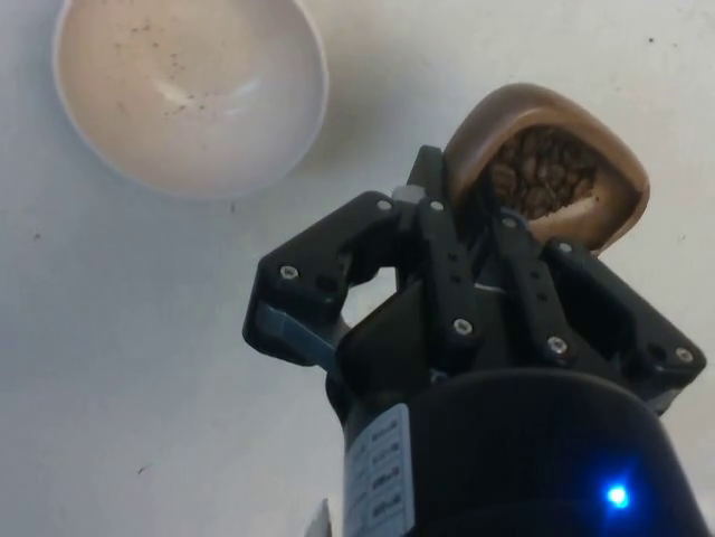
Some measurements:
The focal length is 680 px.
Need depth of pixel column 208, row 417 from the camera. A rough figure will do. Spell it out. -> twenty inches
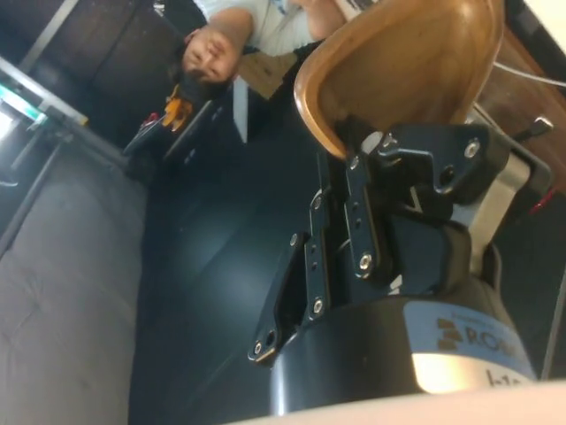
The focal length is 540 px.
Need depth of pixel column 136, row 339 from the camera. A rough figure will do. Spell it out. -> one hundred ten inches
